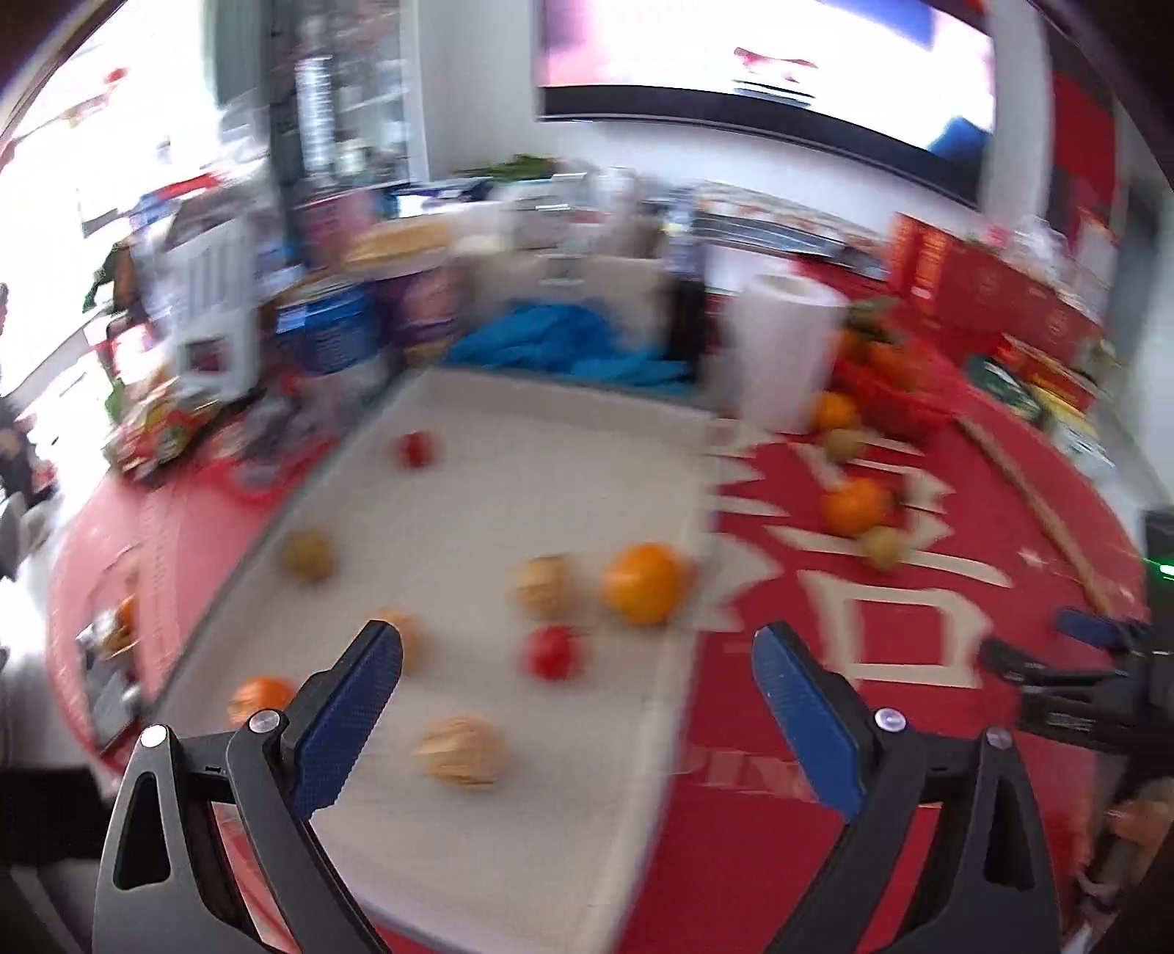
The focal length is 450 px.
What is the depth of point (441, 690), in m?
0.17
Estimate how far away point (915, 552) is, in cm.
21.9
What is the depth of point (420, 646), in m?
0.18
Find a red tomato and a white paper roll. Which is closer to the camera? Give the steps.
Red tomato: pixel (552, 654), depth ≈ 16.7 cm
White paper roll: pixel (784, 323), depth ≈ 24.6 cm
Depths: 16.7 < 24.6
Answer: red tomato
